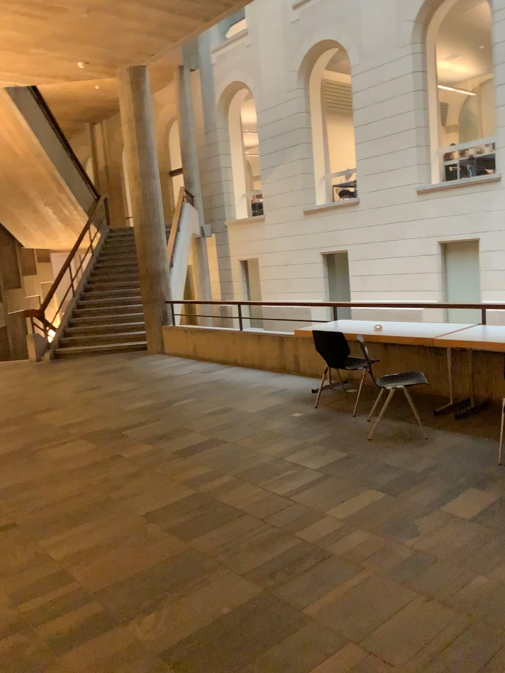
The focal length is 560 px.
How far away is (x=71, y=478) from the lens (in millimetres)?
4207

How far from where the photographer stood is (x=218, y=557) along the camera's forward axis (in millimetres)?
2957

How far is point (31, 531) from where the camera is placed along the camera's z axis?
342 cm

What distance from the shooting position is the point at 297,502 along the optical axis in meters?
3.54

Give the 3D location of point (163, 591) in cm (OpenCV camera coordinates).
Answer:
(-44, 124, 269)

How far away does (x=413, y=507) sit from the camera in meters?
3.33

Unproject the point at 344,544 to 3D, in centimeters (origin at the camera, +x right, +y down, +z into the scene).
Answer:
(49, 112, 298)

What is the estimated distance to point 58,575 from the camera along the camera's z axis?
2.89 m

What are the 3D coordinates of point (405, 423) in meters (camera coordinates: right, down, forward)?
(1.32, 0.77, 4.87)

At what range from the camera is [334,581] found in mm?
2652

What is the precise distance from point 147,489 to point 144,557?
0.93 metres

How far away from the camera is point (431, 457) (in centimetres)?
409

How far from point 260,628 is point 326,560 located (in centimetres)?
59

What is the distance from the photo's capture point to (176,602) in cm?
260

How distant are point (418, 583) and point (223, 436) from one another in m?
2.63
